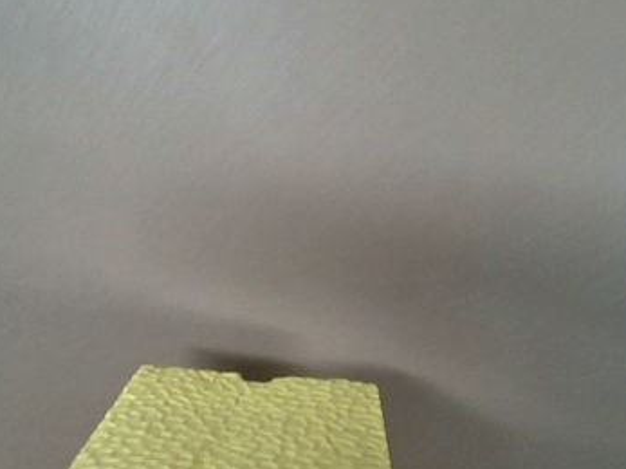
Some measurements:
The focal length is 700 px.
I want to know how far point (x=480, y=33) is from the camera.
19.2 cm.
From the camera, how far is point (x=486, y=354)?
20.4 cm.
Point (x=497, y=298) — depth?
20.1 cm.
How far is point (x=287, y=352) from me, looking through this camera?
20.6 cm.
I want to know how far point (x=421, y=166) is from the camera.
19.7 cm.
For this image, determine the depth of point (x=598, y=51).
19.1 cm.
